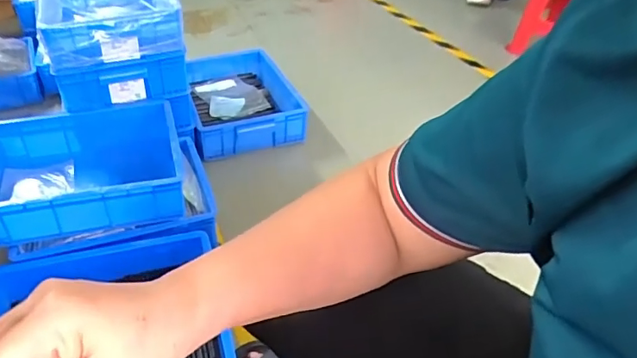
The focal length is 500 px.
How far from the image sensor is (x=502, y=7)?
223.7cm

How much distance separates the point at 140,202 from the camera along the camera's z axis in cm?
92.6

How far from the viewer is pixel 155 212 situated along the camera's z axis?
0.958m

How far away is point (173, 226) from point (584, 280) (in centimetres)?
82.6

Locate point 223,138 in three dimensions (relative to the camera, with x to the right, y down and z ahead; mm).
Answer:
(-249, -106, 1265)

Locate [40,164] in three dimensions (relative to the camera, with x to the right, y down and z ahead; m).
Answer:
(-0.651, -0.033, 1.085)

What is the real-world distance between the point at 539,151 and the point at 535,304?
8.3 cm

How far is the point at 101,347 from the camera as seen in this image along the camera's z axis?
22.8cm

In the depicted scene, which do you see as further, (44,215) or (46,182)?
(46,182)

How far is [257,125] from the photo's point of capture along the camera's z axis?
1.285 m

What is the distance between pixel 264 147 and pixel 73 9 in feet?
2.264

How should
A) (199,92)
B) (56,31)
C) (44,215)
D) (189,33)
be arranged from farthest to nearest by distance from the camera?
1. (189,33)
2. (199,92)
3. (56,31)
4. (44,215)

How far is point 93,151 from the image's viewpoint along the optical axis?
3.600 ft

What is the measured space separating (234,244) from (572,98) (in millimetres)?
209

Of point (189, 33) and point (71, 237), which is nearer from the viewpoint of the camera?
point (71, 237)

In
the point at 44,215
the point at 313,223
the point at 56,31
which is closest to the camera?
the point at 313,223

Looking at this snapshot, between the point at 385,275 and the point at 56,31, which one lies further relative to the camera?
the point at 56,31

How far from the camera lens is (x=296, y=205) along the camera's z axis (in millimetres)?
377

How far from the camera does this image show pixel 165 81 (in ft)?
3.721

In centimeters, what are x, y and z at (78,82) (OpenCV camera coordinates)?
(-54.4, -22.0, 105.9)

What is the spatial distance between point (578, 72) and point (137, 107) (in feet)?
3.420

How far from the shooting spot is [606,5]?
239 mm

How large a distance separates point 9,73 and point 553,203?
1676 mm
